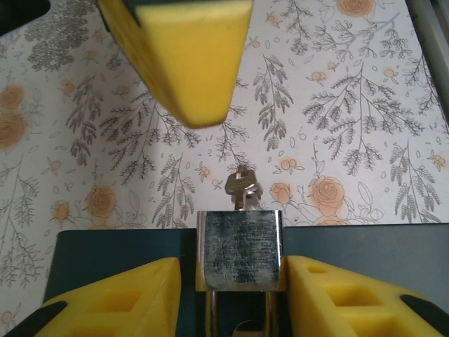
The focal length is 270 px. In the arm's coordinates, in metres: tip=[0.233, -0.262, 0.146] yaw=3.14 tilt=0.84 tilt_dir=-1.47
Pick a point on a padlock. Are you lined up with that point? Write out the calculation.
Padlock: pixel (240, 249)
Going straight down, the gripper lands at: (232, 269)
Offset right in the image ≈ 0.003 m
Offset up in the image ≈ 0.006 m
Image right, in the arm's axes = (cos(yaw), sin(yaw)) = (cos(3.14), sin(3.14)) = (-1.000, 0.002)
Image up, in the arm's axes = (-sin(yaw), cos(yaw)) = (-0.002, -1.000)
Move = offset right * image right + offset up * image up = 0.003 * (-1.000, 0.002) + 0.006 * (-0.002, -1.000) = (-0.003, -0.006) m
Goal = tip + move = (0.233, -0.262) + (-0.003, -0.006) = (0.230, -0.268) m
Length of the move = sqrt((-0.003)^2 + (-0.006)^2) = 0.007 m
Lined up (within 0.02 m)? 0.007 < 0.02, so yes
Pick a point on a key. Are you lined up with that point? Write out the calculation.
Key: pixel (242, 188)
Going straight down, the gripper lands at: (232, 269)
Offset right in the image ≈ 0.004 m
Offset up in the image ≈ 0.030 m
Image right, in the arm's axes = (cos(yaw), sin(yaw)) = (cos(3.14), sin(3.14)) = (-1.000, 0.002)
Image up, in the arm's axes = (-sin(yaw), cos(yaw)) = (-0.002, -1.000)
Move = offset right * image right + offset up * image up = 0.004 * (-1.000, 0.002) + 0.030 * (-0.002, -1.000) = (-0.004, -0.030) m
Goal = tip + move = (0.233, -0.262) + (-0.004, -0.030) = (0.229, -0.292) m
Length of the move = sqrt((-0.004)^2 + (-0.030)^2) = 0.030 m
Lined up (within 0.02 m)? 0.030 >= 0.02, so no
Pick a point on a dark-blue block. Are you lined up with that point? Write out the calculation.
Dark-blue block: pixel (105, 253)
Going straight down, the gripper lands at: (232, 269)
Offset right in the image ≈ -0.051 m
Offset up in the image ≈ 0.007 m
Image right, in the arm's axes = (cos(yaw), sin(yaw)) = (cos(3.14), sin(3.14)) = (-1.000, 0.002)
Image up, in the arm's axes = (-sin(yaw), cos(yaw)) = (-0.002, -1.000)
Move = offset right * image right + offset up * image up = -0.051 * (-1.000, 0.002) + 0.007 * (-0.002, -1.000) = (0.051, -0.007) m
Goal = tip + move = (0.233, -0.262) + (0.051, -0.007) = (0.284, -0.269) m
Length of the move = sqrt(0.051^2 + (-0.007)^2) = 0.051 m
Lined up (within 0.02 m)? 0.051 >= 0.02, so no
